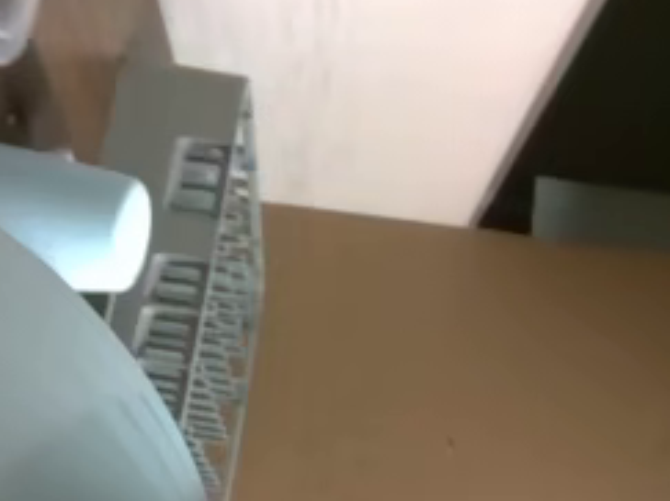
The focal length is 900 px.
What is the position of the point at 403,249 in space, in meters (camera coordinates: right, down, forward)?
(0.088, -0.002, 1.240)

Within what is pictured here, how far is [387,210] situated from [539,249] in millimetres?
209

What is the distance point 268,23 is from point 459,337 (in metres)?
0.56

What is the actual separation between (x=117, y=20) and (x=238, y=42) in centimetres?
19.7

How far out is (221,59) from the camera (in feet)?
2.85

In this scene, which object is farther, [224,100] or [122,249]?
[224,100]

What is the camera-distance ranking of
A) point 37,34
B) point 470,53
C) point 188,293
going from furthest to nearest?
point 470,53, point 188,293, point 37,34

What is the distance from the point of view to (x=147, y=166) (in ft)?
2.15

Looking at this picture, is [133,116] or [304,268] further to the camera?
[304,268]

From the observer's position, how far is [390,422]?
1.17m

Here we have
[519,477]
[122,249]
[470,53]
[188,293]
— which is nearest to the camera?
[122,249]

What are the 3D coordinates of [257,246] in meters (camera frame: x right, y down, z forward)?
(-0.092, -0.005, 1.029)

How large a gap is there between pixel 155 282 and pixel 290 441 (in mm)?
577

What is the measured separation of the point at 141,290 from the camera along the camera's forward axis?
623 mm

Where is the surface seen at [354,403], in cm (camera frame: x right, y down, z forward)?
(2.1, 19.8, 117.1)

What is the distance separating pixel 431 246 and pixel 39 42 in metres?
0.80

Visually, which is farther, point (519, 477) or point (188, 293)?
point (519, 477)

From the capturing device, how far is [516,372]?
1190 millimetres

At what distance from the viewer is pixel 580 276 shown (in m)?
1.23

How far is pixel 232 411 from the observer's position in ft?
3.44

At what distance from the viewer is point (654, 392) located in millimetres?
1185

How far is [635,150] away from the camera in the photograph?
1208mm

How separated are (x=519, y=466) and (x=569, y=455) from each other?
63mm
